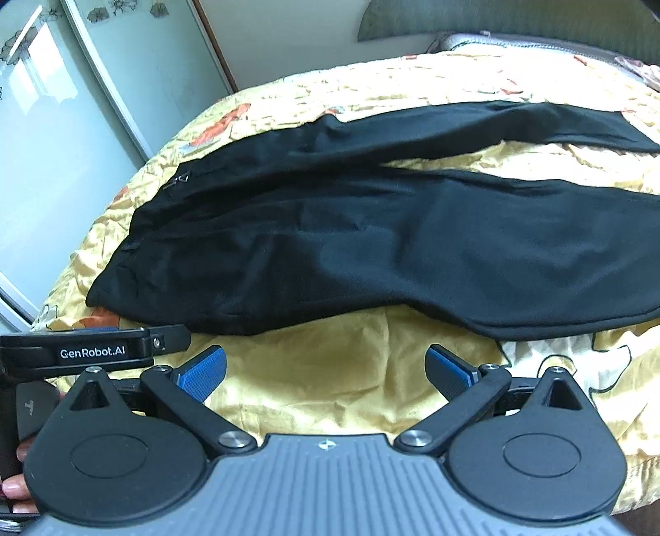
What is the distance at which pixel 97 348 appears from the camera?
5.31 inches

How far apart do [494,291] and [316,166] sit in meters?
0.210

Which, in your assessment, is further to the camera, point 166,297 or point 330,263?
point 166,297

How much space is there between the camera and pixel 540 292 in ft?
0.544

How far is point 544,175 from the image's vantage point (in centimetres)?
23.4

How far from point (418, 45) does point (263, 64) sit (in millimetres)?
803

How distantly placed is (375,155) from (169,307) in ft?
0.793

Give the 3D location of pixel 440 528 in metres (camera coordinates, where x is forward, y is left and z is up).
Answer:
(0.033, -0.017, -0.039)

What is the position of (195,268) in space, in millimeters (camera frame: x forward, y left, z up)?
(283, 128, 7)

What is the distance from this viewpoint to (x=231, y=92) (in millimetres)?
1447

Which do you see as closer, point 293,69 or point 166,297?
point 166,297

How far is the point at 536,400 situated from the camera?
0.206 ft

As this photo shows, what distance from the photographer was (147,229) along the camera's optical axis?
1.229 ft

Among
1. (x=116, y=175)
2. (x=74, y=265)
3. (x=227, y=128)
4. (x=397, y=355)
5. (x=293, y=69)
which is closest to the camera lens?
(x=397, y=355)

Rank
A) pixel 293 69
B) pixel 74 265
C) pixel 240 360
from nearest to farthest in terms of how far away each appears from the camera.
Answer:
pixel 240 360, pixel 74 265, pixel 293 69

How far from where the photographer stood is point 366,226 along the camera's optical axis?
0.253 metres

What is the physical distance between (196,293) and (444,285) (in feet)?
0.670

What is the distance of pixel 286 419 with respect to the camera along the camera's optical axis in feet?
0.567

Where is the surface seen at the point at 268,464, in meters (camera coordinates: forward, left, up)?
(0.049, 0.011, -0.035)

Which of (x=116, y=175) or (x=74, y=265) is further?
(x=116, y=175)

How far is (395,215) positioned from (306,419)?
6.85 inches

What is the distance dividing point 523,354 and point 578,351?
0.124 feet

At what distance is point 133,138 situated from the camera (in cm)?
88.2
